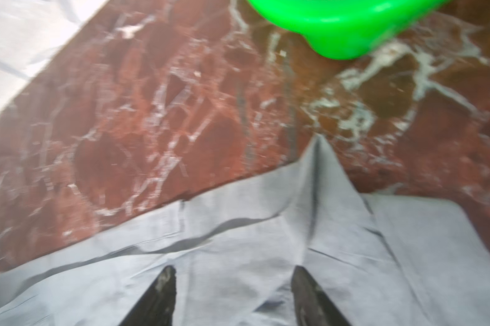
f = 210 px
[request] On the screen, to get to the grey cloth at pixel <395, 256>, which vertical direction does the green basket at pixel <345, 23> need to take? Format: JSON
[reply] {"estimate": "down"}
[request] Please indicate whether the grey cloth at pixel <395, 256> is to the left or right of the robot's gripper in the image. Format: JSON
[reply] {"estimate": "right"}
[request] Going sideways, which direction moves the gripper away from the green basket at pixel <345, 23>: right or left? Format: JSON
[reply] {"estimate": "left"}
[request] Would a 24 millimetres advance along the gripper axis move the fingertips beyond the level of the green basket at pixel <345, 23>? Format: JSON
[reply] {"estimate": false}
